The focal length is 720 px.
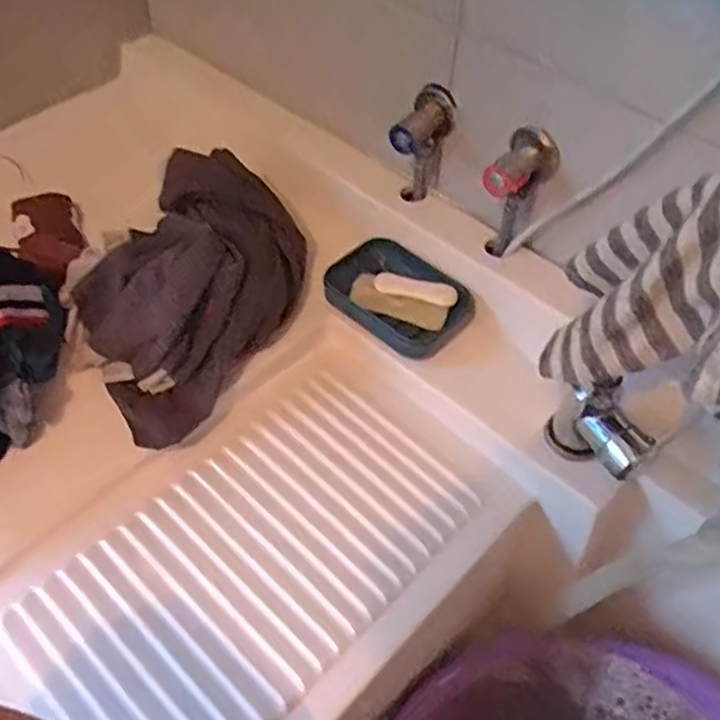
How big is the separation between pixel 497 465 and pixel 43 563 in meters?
0.36

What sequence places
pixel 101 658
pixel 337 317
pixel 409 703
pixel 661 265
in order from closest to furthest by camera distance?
pixel 661 265, pixel 101 658, pixel 409 703, pixel 337 317

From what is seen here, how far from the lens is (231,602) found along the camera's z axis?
1.866 feet

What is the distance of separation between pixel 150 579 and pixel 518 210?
0.43 m

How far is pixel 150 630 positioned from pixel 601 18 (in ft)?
1.98

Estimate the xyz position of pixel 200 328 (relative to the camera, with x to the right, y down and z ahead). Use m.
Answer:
(-0.136, -0.027, 0.617)

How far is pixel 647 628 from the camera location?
0.60 m

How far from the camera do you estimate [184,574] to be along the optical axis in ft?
1.82

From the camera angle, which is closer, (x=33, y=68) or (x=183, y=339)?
(x=183, y=339)

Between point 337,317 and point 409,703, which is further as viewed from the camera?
point 337,317

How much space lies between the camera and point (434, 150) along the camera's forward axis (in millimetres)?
678

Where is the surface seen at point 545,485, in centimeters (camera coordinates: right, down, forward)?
(15.6, 10.5, 60.9)

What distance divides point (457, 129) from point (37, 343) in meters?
0.41

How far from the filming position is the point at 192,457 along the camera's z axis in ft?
2.00

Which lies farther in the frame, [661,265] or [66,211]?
[66,211]

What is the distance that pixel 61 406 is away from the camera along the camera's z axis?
0.60m

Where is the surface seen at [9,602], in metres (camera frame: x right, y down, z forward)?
(-0.248, 0.171, 0.512)

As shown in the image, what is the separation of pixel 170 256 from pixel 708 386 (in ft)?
1.38

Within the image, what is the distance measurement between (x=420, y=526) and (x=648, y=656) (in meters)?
0.21

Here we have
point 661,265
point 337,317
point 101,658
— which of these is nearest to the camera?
point 661,265

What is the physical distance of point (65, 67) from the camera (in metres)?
0.77

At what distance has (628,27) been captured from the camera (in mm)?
608

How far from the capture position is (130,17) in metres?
0.78
